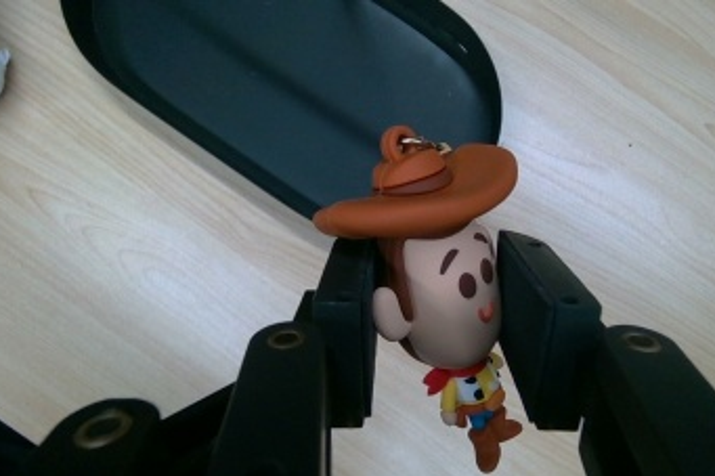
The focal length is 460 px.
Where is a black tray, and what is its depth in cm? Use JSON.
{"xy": [282, 78], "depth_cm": 30.2}
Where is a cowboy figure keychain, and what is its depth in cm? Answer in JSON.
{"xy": [439, 185], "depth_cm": 9.1}
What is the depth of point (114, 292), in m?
0.305
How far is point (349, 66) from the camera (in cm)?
30.1
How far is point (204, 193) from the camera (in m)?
0.304
